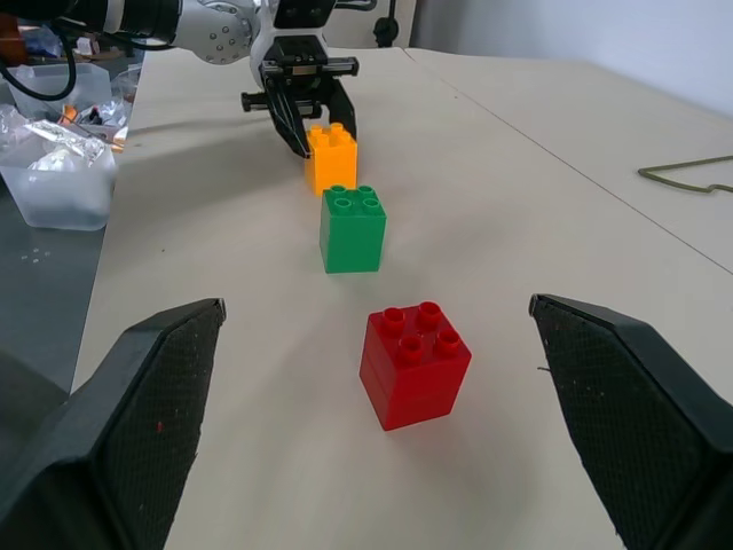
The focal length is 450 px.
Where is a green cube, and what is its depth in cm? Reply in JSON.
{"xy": [352, 214], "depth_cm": 24.1}
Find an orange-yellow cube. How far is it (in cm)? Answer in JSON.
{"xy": [332, 163], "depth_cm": 31.7}
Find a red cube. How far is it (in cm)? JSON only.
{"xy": [416, 358], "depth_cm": 16.2}
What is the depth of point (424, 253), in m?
0.28
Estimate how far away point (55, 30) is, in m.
0.32
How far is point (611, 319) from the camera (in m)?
0.08
